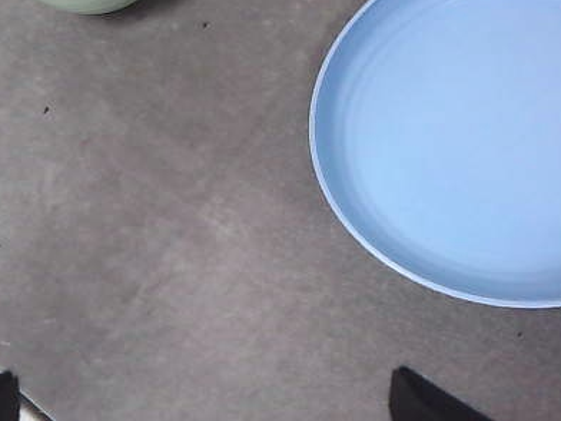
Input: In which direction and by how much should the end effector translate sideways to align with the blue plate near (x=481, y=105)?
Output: 15 cm right
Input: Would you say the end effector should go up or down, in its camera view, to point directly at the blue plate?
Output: up
